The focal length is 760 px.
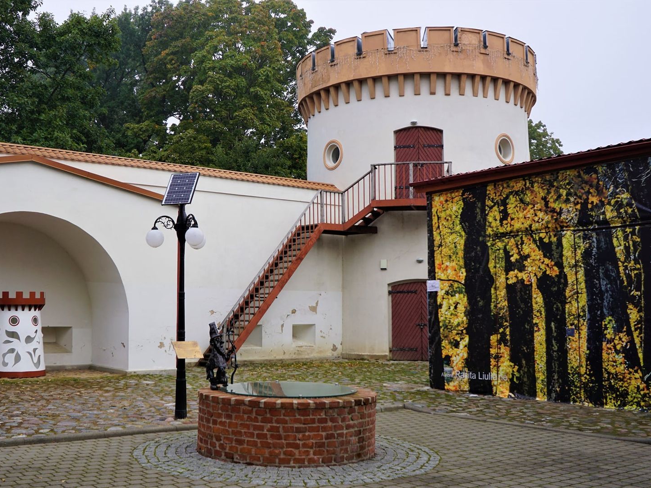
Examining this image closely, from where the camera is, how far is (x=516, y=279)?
13.7 meters

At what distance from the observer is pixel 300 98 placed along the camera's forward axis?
988 inches

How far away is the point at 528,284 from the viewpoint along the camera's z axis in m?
13.5

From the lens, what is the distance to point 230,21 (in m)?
34.4

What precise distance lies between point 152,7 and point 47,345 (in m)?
28.0

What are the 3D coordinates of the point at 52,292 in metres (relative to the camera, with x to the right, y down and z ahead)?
(-6.48, 1.15, 17.64)

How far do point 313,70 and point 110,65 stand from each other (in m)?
10.6

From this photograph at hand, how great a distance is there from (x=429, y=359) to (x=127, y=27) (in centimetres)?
3116

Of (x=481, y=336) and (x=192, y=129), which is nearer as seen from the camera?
(x=481, y=336)

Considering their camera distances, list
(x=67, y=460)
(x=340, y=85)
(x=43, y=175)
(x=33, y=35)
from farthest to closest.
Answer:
(x=33, y=35) → (x=340, y=85) → (x=43, y=175) → (x=67, y=460)

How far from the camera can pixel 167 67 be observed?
34.2m

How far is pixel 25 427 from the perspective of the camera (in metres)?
9.63

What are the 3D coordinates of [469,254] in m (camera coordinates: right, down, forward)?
(2.72, 0.20, 14.48)

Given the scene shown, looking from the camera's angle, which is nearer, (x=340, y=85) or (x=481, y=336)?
(x=481, y=336)

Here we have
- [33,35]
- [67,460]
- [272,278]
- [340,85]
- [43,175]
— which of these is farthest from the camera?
[33,35]

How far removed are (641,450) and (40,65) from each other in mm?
25461

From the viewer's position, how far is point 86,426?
9.88 meters

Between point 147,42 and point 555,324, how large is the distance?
94.3 ft

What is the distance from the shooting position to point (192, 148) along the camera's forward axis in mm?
29960

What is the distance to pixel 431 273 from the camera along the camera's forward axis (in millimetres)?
15131

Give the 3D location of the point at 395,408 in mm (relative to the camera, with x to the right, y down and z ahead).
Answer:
(1136, 2673, 12330)

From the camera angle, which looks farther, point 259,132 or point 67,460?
point 259,132

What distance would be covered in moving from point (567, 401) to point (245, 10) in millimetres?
27391
